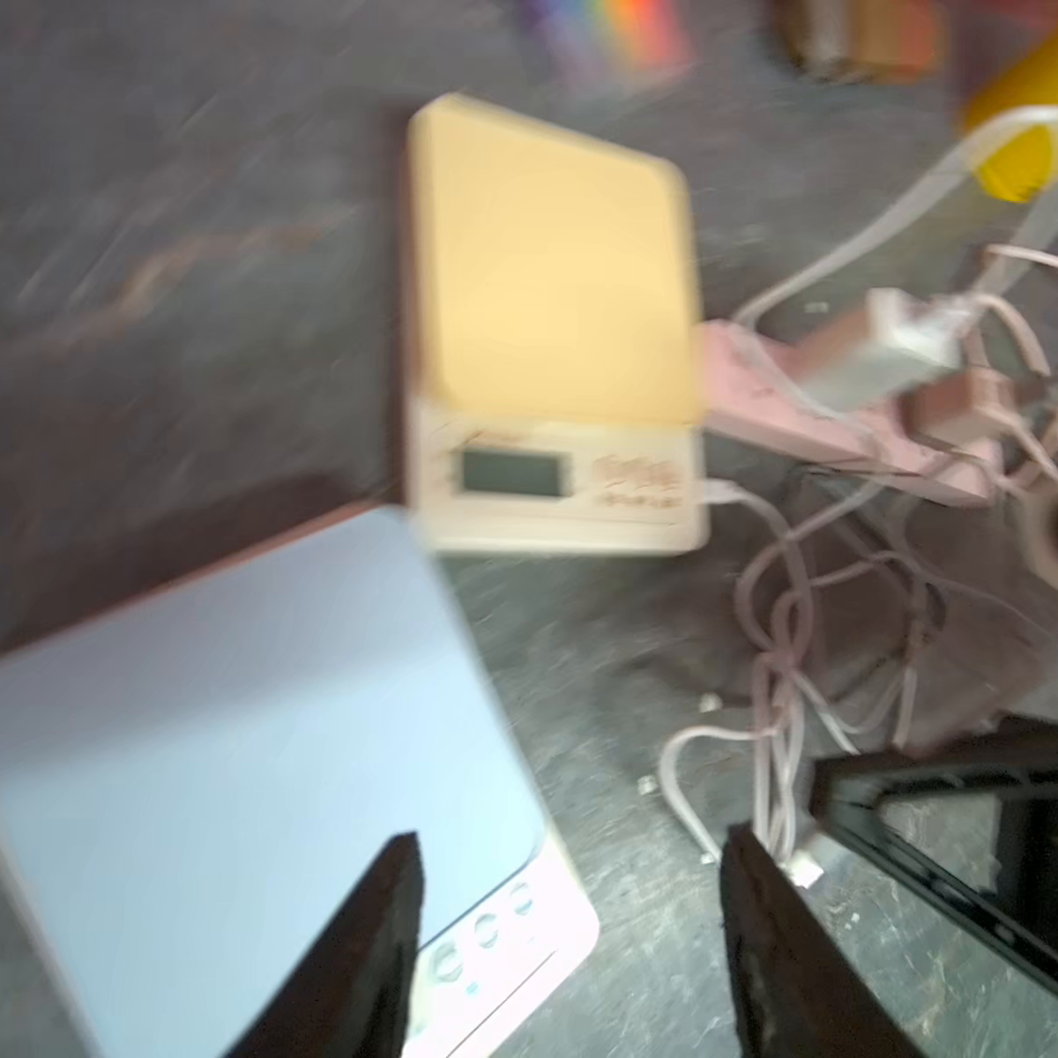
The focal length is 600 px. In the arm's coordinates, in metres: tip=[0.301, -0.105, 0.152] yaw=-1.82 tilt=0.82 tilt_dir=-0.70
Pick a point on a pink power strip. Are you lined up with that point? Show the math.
Pink power strip: pixel (749, 413)
Spot straight below the gripper: (427, 773)
Offset right in the picture ~ 0.151 m
Offset up in the picture ~ 0.146 m
Picture right, in the arm's axes = (cos(yaw), sin(yaw)) = (cos(-1.82), sin(-1.82)) = (-0.247, -0.969)
Picture up, in the arm's axes = (-sin(yaw), cos(yaw)) = (0.969, -0.247)
Move = offset right * picture right + offset up * picture up = 0.151 * (-0.247, -0.969) + 0.146 * (0.969, -0.247) = (0.104, -0.182) m
New position = tip + move = (0.301, -0.105) + (0.104, -0.182) = (0.405, -0.287) m
Length of the move = sqrt(0.104**2 + (-0.182)**2) = 0.210 m
Lined up (within 0.02 m)? 0.210 >= 0.02, so no
